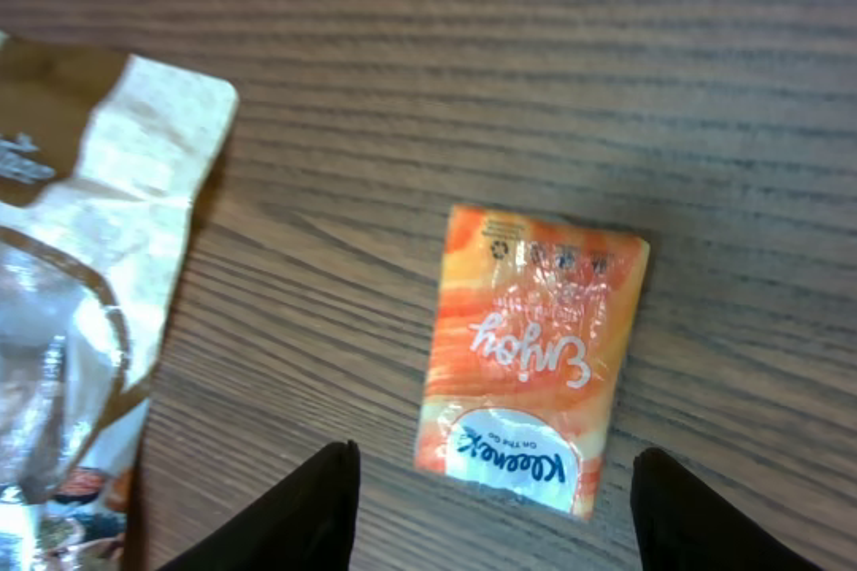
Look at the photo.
Give the vertical distance between the gripper's pointing direction and the orange packet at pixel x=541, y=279 in the hand-mounted camera view.

Up: 0.019 m

The printed label at pixel x=510, y=452: how far in front of the fingers, along the direction the hand points?
a) 0.050 m
b) 0.032 m

b

aligned with the printed label at pixel x=510, y=452 within 0.05 m?
a) No
b) Yes

b

Please say if the orange packet is on the left or right of the tool.
a) right
b) left

a

Along the approach direction, how far must the gripper still advance to reach the orange packet?
a) 0.076 m
b) 0.016 m
c) 0.045 m
d) 0.027 m

c

